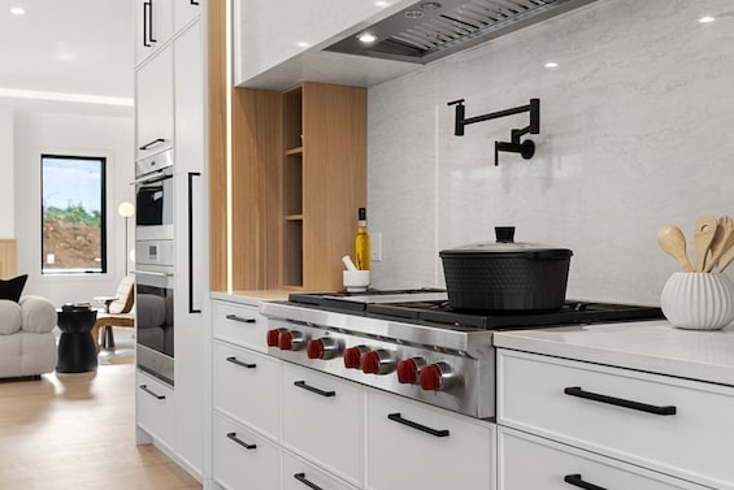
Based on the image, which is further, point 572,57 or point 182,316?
point 182,316

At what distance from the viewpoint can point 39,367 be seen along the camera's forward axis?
6.44 metres

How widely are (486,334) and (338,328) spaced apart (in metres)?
0.66

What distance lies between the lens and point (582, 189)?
7.57 feet

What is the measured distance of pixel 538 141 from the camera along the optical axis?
2470 millimetres

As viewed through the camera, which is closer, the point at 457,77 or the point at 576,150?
the point at 576,150

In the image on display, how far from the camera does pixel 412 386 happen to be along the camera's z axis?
188cm

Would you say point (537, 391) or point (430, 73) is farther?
point (430, 73)

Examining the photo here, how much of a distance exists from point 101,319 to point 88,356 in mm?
1122

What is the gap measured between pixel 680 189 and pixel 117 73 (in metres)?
7.40

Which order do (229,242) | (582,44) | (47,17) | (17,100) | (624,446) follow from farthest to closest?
(17,100) → (47,17) → (229,242) → (582,44) → (624,446)

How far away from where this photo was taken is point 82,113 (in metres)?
10.1

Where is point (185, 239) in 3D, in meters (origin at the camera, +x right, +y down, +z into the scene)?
(-0.80, -0.02, 3.50)

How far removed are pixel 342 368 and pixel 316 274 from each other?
110 centimetres

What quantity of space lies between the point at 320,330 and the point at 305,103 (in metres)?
1.24

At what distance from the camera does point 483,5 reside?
239cm

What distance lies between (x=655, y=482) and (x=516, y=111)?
4.54 feet

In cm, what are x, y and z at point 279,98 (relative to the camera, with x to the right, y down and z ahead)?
(-39, -65, 352)

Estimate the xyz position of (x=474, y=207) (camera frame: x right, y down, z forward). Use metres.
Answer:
(0.37, -0.13, 2.75)

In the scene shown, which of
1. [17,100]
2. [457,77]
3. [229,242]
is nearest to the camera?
[457,77]

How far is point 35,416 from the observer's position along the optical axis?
5088 millimetres

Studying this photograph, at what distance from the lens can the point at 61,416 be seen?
200 inches

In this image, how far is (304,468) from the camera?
252 cm
